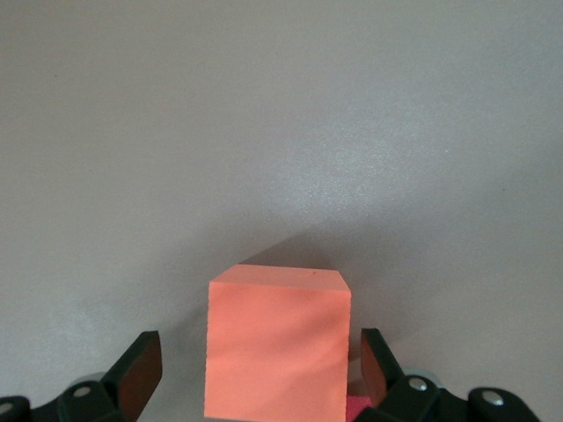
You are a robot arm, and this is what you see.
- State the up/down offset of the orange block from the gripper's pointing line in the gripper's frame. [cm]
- That's 0.4 cm down, gripper frame.
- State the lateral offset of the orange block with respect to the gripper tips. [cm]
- Probably 0.8 cm to the right.
